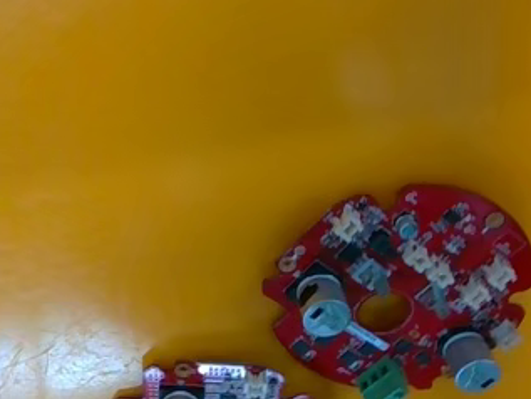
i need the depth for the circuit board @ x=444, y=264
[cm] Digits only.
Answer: 22.2
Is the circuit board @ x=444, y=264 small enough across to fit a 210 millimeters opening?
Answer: yes
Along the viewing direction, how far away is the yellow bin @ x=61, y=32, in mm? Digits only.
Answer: 196
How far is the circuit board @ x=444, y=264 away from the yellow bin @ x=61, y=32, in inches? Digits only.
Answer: 5.8
